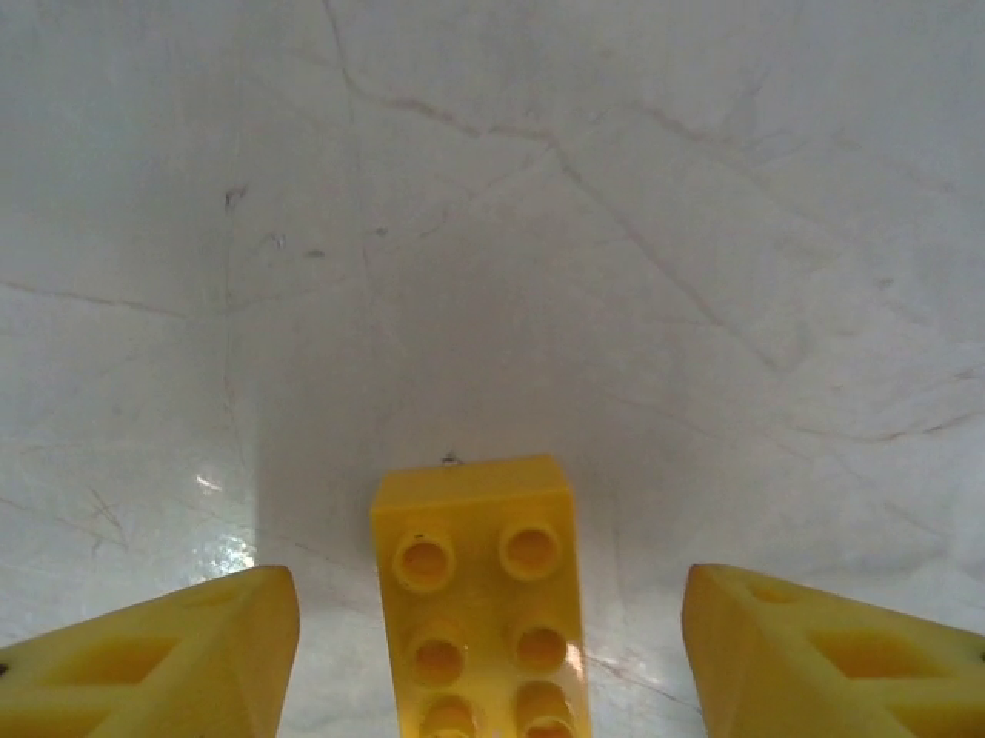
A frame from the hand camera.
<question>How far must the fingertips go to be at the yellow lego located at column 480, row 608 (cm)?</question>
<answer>Something like 0.3 cm.</answer>
